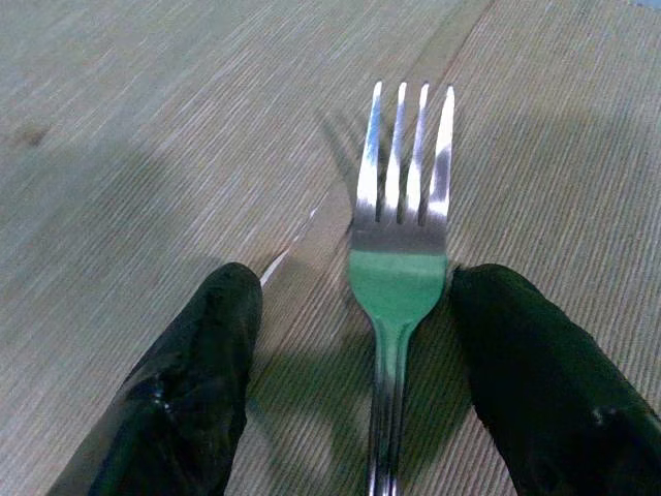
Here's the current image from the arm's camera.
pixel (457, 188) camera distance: 12.0cm
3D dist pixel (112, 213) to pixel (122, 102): 4.4cm
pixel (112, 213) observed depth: 11.9cm
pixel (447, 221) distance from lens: 11.5cm
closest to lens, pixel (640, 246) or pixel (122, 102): pixel (640, 246)
